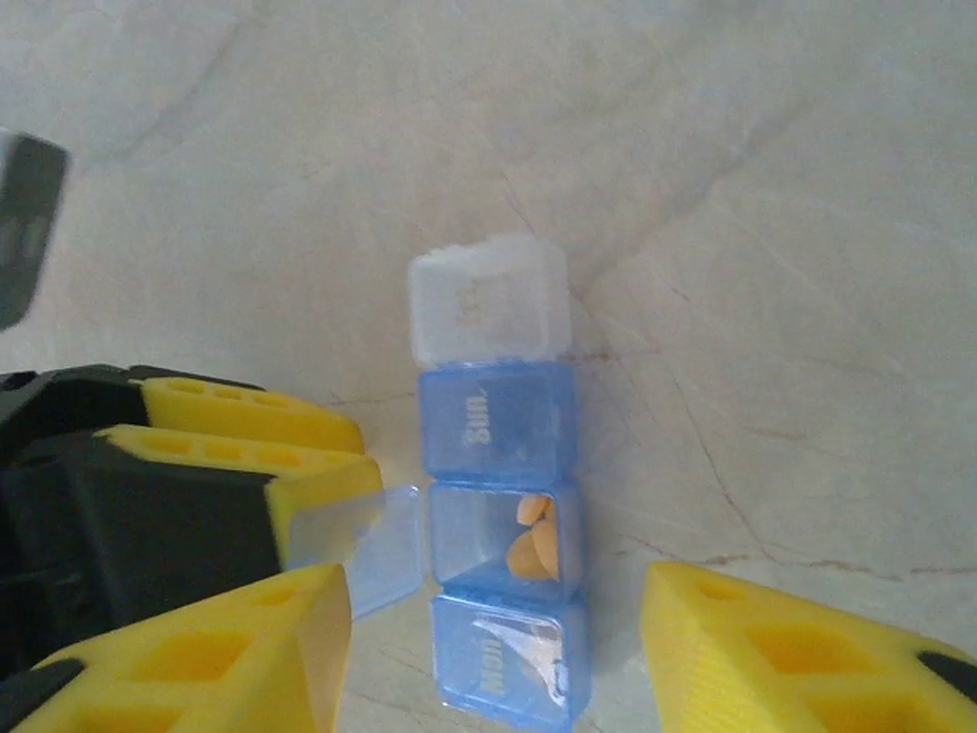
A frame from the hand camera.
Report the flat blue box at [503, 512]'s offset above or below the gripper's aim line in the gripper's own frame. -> Down: 1.1 inches.
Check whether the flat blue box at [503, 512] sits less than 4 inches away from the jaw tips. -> Yes.
